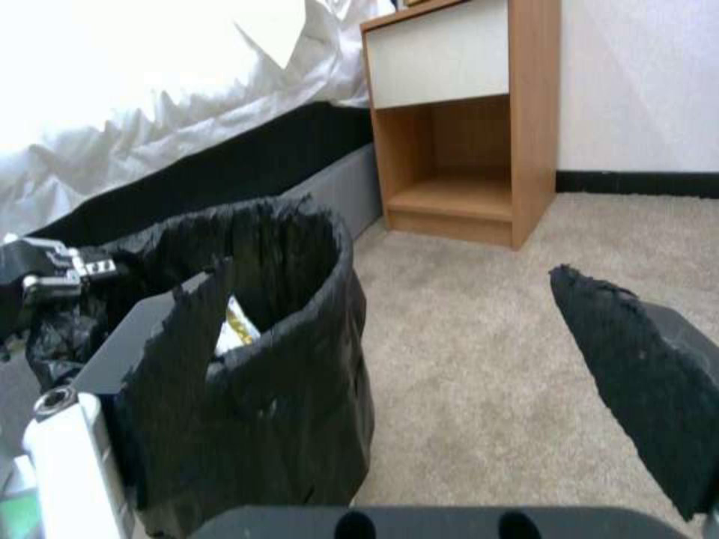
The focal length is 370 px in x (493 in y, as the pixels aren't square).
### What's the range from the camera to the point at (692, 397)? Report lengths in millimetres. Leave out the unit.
71

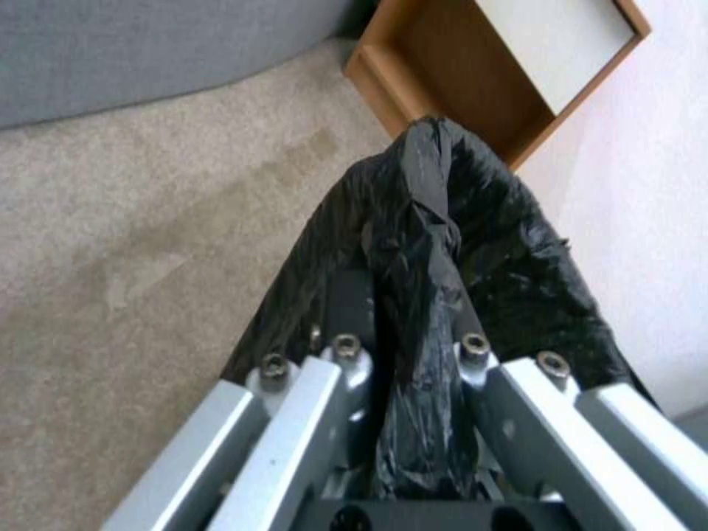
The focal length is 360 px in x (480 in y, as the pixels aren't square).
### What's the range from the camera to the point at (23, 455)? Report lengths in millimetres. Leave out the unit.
255

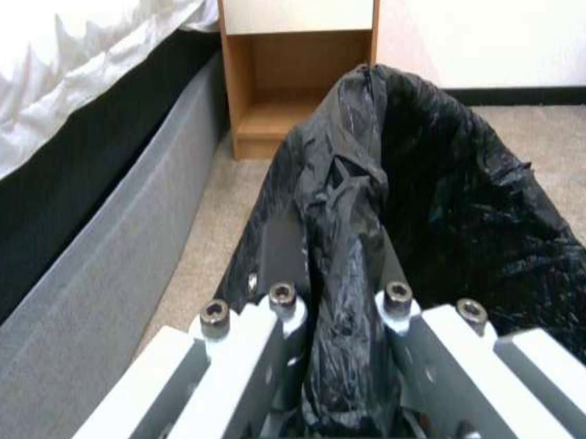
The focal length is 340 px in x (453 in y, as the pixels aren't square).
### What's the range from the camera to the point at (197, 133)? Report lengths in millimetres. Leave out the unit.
859

